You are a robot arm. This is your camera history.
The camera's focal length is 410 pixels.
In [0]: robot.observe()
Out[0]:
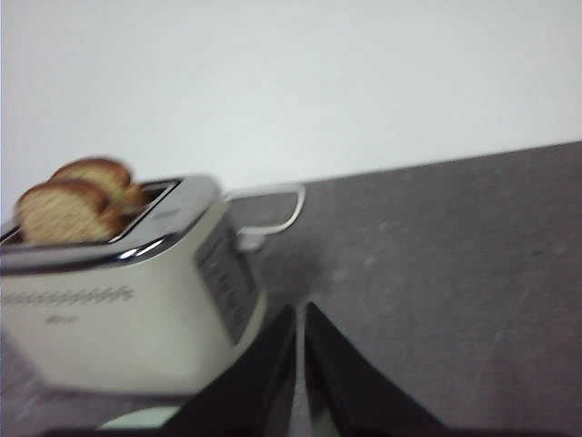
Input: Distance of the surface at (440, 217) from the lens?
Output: Roughly 571 millimetres.
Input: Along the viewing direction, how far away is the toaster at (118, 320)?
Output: Roughly 338 millimetres.
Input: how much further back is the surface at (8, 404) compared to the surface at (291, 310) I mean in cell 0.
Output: Roughly 335 millimetres.
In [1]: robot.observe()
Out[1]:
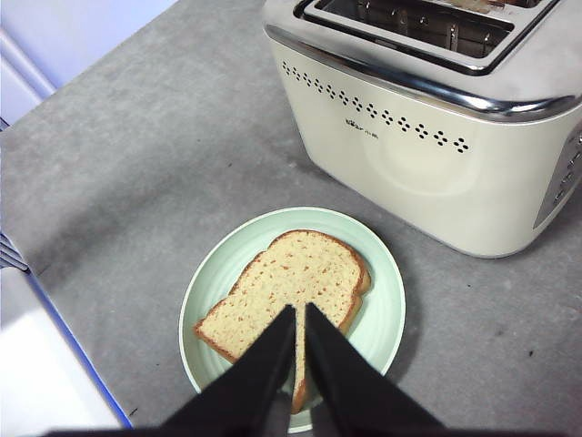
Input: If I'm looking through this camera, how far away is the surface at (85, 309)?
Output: Roughly 437 millimetres.
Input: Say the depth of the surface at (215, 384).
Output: Roughly 78 millimetres.
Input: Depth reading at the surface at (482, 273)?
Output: Roughly 350 millimetres.
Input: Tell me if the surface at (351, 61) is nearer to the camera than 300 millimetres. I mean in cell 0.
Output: No.
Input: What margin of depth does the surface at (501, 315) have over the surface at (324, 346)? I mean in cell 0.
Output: Roughly 304 millimetres.
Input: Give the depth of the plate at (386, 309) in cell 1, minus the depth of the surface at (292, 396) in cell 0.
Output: 241 millimetres.
